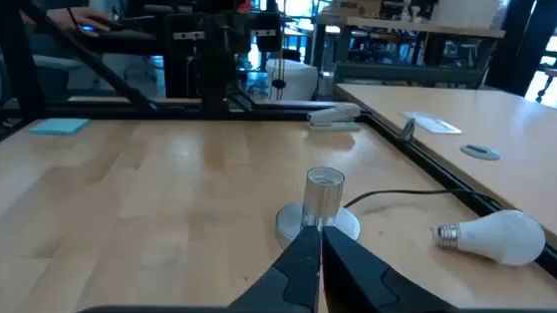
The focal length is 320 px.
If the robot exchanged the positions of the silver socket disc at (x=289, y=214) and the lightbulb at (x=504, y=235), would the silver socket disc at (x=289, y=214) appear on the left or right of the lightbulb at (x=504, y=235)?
right

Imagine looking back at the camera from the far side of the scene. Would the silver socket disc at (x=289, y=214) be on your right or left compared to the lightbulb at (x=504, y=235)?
right

